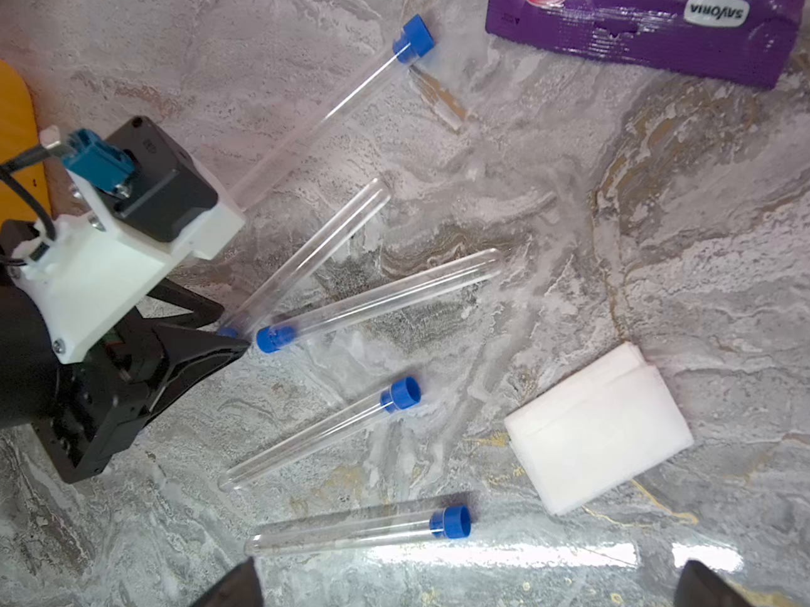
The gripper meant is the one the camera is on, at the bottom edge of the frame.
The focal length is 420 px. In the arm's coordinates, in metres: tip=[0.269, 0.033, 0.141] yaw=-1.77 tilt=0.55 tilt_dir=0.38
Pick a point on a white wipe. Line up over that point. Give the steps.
White wipe: at (595, 426)
Where the gripper would land: (541, 452)
Gap right in the image ≈ 0.025 m
Gap up in the image ≈ 0.013 m
Image right, in the arm's axes = (cos(yaw), sin(yaw)) = (cos(-1.77), sin(-1.77)) = (-0.198, -0.980)
Image up, in the arm's axes = (-sin(yaw), cos(yaw)) = (0.980, -0.198)
Move = gap right × image right + gap up × image up = 0.025 × (-0.198, -0.980) + 0.013 × (0.980, -0.198) = (0.008, -0.027) m
Target = tip + move = (0.269, 0.033) + (0.008, -0.027) = (0.277, 0.006) m
Distance to move = √(0.008² + (-0.027)²) = 0.028 m
Lined up already (within 0.02 m)? 0.028 ≥ 0.02, so no
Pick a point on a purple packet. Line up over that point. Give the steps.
Purple packet: at (649, 30)
Where the gripper would land: (541, 452)
Gap right in the image ≈ 0.046 m
Gap up in the image ≈ 0.180 m
Image right, in the arm's axes = (cos(yaw), sin(yaw)) = (cos(-1.77), sin(-1.77)) = (-0.198, -0.980)
Image up, in the arm's axes = (-sin(yaw), cos(yaw)) = (0.980, -0.198)
Move = gap right × image right + gap up × image up = 0.046 × (-0.198, -0.980) + 0.180 × (0.980, -0.198) = (0.167, -0.081) m
Target = tip + move = (0.269, 0.033) + (0.167, -0.081) = (0.436, -0.048) m
Distance to move = √(0.167² + (-0.081)²) = 0.186 m
Lined up already (within 0.02 m)? 0.186 ≥ 0.02, so no
